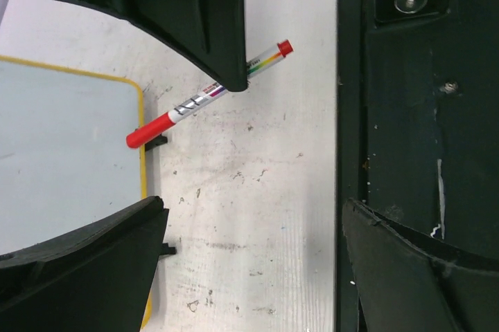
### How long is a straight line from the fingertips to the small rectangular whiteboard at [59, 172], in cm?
Approx. 26.0 cm

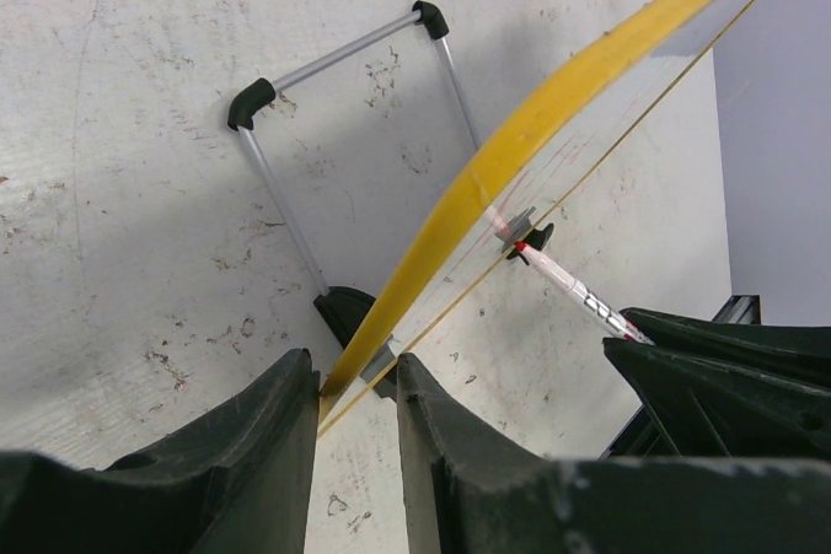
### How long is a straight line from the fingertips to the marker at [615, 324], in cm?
Approx. 15.6 cm

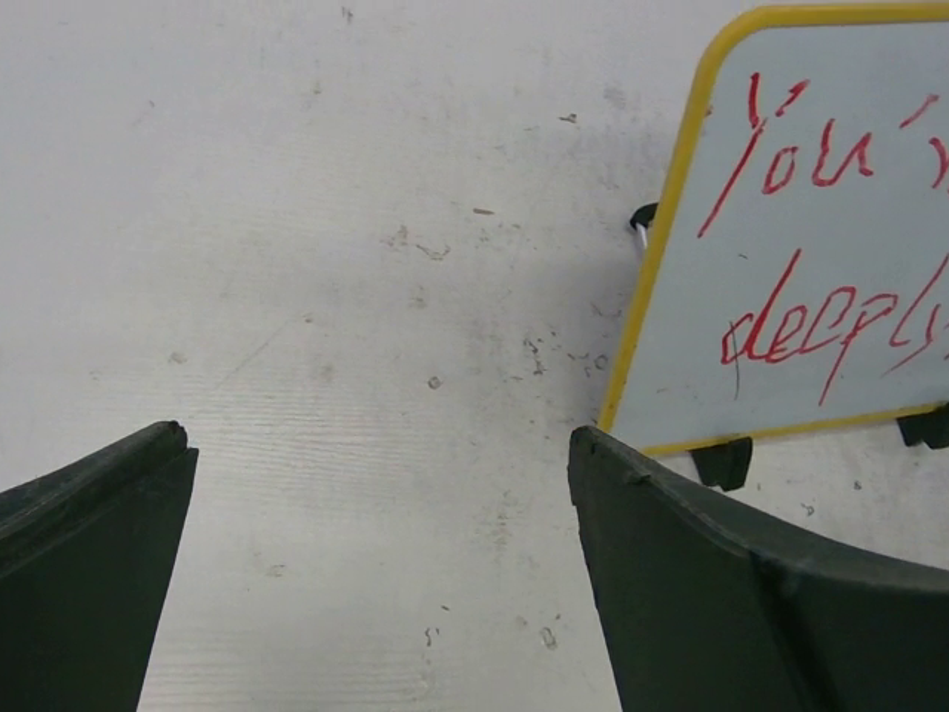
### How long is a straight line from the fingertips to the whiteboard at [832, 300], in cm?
Approx. 25.5 cm

